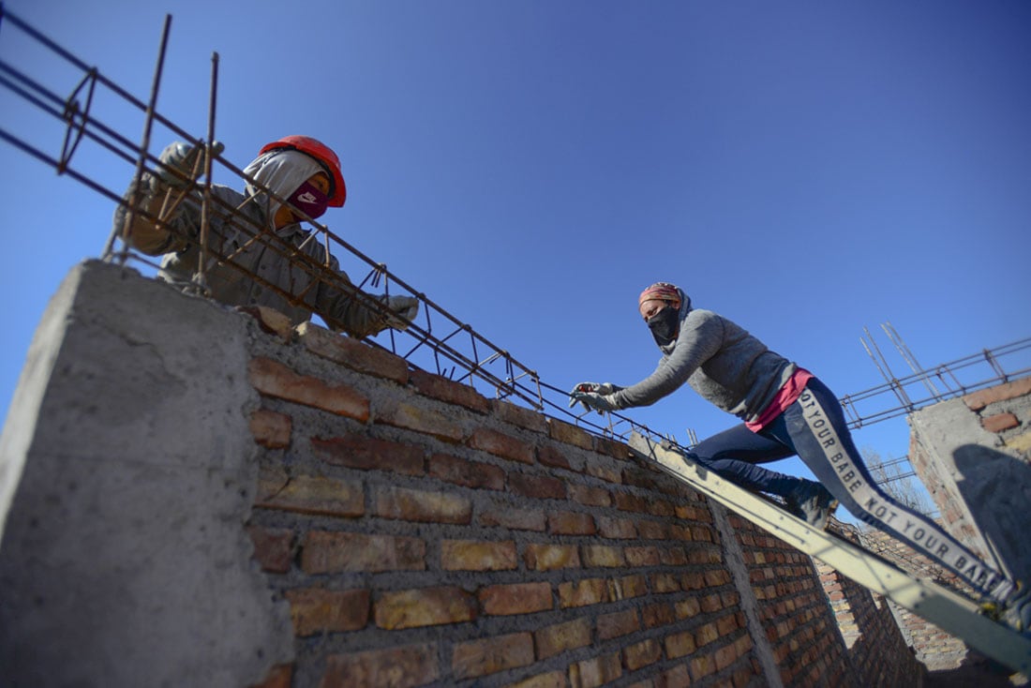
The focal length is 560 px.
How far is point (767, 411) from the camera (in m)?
1.925
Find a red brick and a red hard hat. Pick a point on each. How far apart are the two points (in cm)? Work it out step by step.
Red brick: pixel (360, 553), depth: about 103.7 cm
Red hard hat: pixel (319, 156), depth: about 187.2 cm
Offset in the image plane: about 107.2 cm
Depth offset = 187.2 - 103.7 = 83.5 cm
Straight-line distance = sqrt(offset in the image plane^2 + depth offset^2) = sqrt(107.2^2 + 83.5^2) = 135.9 cm
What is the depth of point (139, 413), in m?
0.884
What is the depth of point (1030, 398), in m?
1.796
